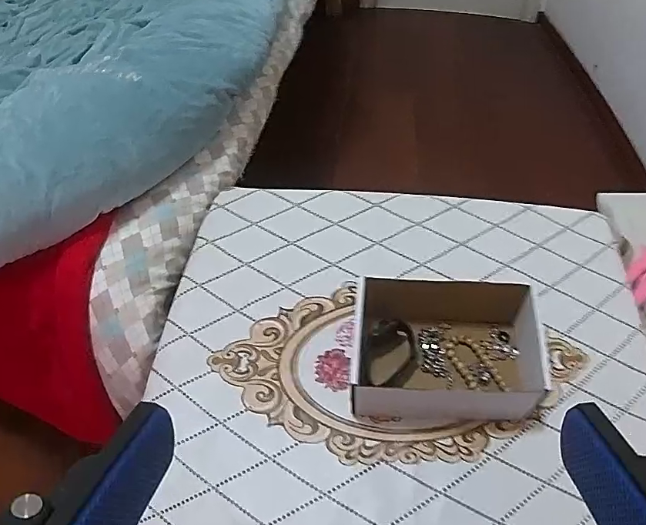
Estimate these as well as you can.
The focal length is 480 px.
Estimate the distance from the camera to the point at (x=225, y=315). Report lengths in millimeters.
=> 528
Please estimate how far the point at (x=225, y=315) lies from the point at (x=439, y=408). Report lengths in millimeters.
=> 258
which of the point at (x=439, y=408) and the point at (x=51, y=319) does the camera see from farther away
=> point at (x=51, y=319)
Is the point at (x=155, y=45) farther from the camera than the point at (x=427, y=61)? True or false?
=> False
